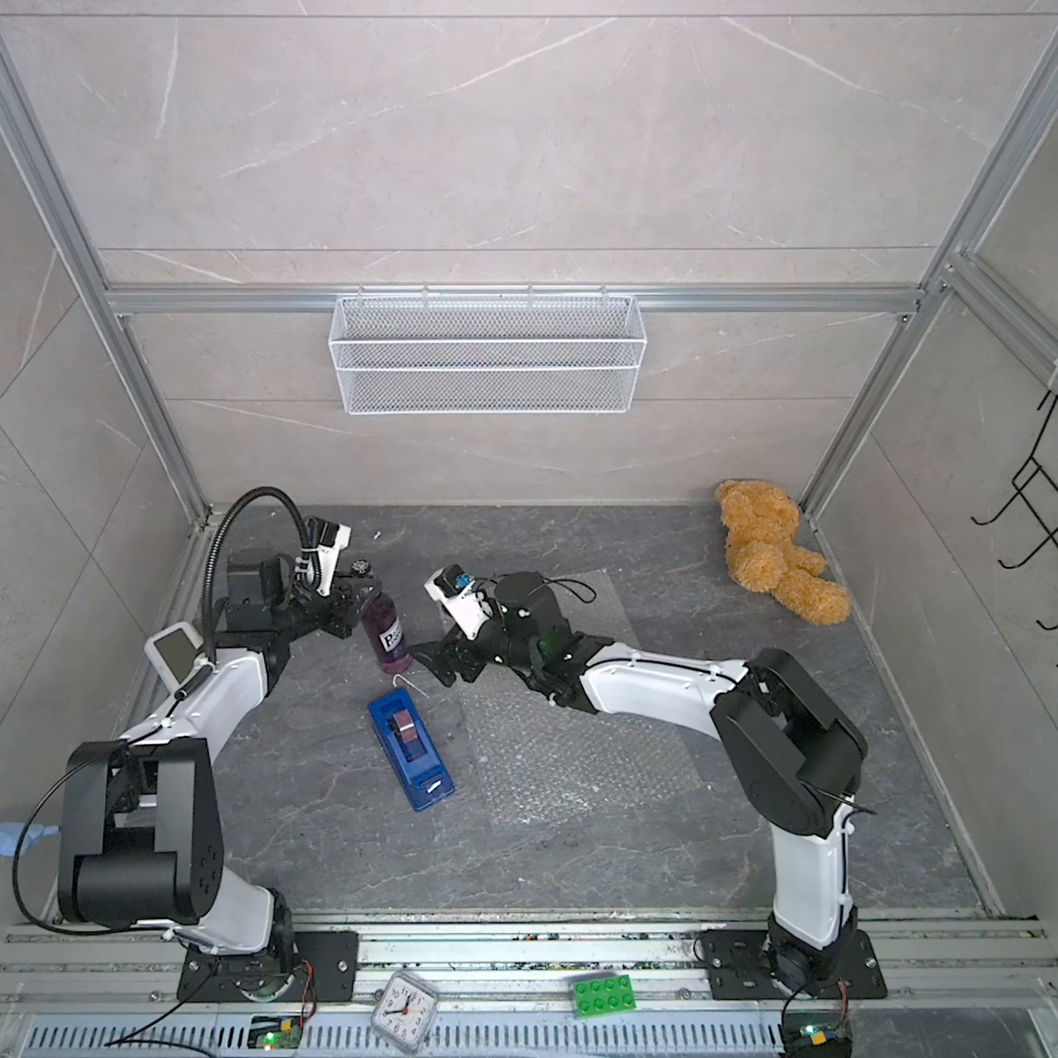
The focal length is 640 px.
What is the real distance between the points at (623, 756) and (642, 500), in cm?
54.7
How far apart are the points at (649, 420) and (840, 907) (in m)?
0.768
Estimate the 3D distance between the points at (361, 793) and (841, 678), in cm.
75.2
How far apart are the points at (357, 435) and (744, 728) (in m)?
0.844
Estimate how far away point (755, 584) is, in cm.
97.1
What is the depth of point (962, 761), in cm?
93.0
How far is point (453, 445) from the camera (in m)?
1.160
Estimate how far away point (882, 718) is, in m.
0.963
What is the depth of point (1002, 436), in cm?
85.2
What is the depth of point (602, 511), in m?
1.234
